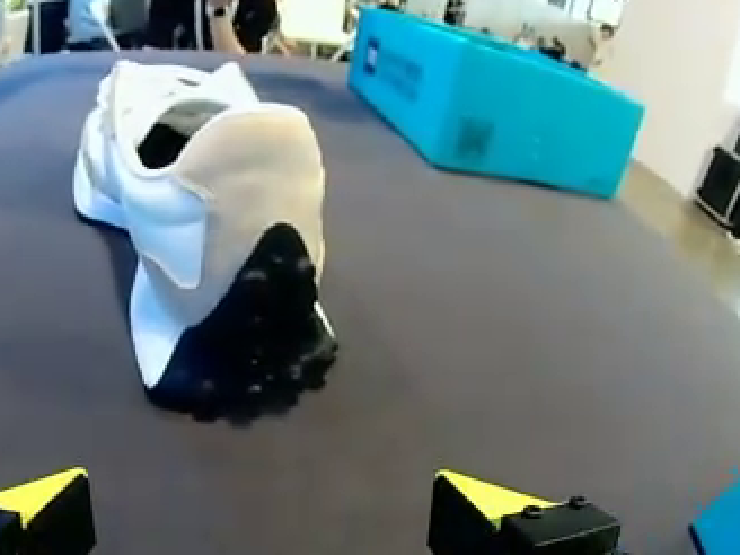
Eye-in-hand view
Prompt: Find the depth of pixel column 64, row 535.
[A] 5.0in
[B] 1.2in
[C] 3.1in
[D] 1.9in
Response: [C]

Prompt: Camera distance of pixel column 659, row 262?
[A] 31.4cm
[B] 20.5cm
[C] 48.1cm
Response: [C]

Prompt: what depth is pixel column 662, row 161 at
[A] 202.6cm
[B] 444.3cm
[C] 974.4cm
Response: [B]

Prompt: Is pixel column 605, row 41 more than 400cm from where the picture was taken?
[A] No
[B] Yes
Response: [B]

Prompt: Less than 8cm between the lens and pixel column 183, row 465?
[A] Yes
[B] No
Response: [B]

